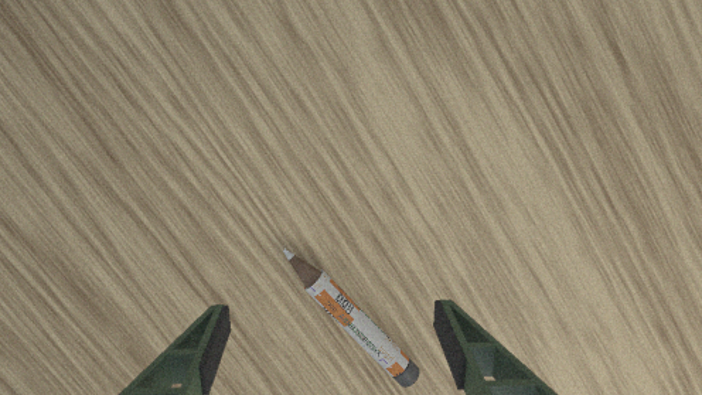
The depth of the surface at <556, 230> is 24 cm.
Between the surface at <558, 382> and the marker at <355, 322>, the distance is 13 cm.
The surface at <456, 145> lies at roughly 23 cm from the camera.
